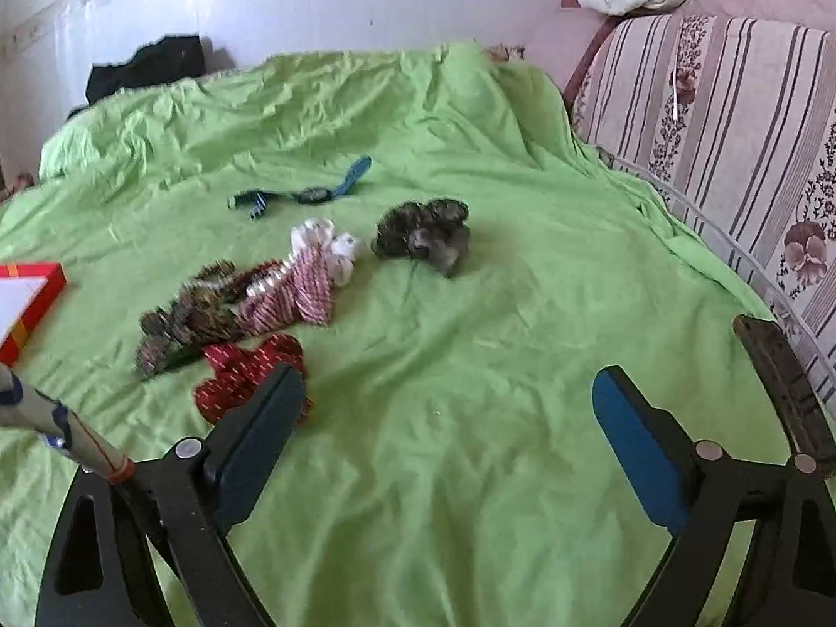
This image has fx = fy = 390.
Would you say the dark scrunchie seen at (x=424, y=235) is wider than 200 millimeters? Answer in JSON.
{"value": false}
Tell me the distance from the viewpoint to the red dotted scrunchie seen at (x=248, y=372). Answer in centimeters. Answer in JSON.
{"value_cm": 21}
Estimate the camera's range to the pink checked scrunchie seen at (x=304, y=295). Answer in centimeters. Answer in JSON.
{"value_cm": 30}
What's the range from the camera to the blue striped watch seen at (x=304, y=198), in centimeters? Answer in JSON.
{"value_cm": 50}
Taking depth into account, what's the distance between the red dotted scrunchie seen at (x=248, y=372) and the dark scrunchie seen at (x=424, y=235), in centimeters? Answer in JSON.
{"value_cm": 19}
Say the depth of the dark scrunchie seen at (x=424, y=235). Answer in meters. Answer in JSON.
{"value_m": 0.34}
